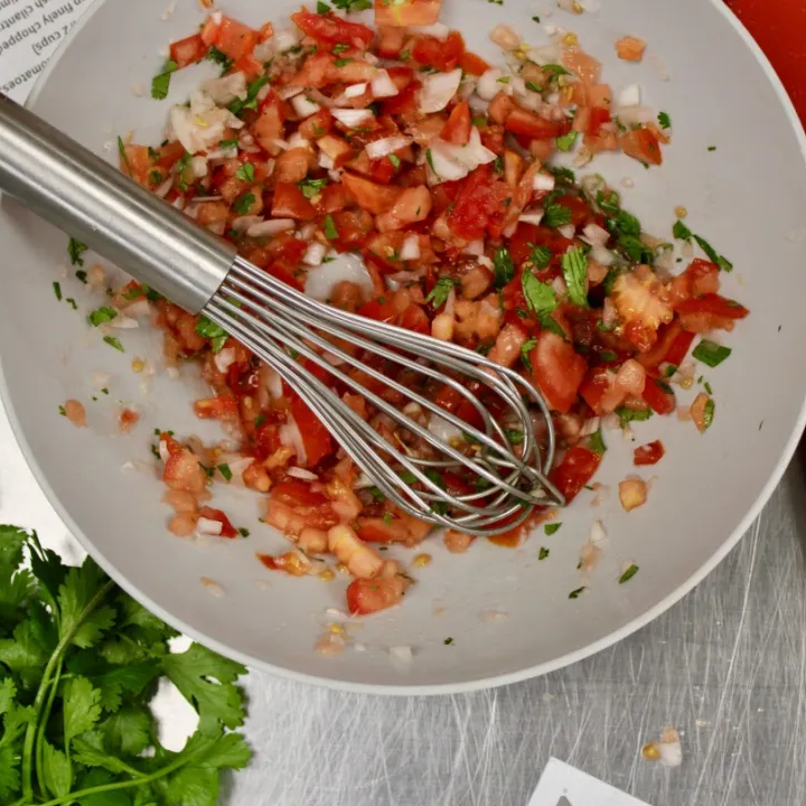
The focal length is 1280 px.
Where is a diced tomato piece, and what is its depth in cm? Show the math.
Pixel: (333, 29)
Endpoints: (290, 18), (373, 39)
Apparent size = √((373 − 290)² + (39 − 18)²) = 86 px
Physical size ≈ 2.6 cm
Distance = focal length × physical size ÷ apparent size = 1280 × 2.6 ÷ 86 = 38.7 cm
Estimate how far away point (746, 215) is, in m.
0.38
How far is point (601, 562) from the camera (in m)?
0.39
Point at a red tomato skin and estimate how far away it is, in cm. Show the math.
Pixel: (558, 371)
Endpoints: (547, 331), (566, 410)
Apparent size = √((566 − 547)² + (410 − 331)²) = 81 px
Physical size ≈ 2.5 cm
Distance = focal length × physical size ÷ apparent size = 1280 × 2.5 ÷ 81 = 39.5 cm
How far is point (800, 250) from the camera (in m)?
0.36
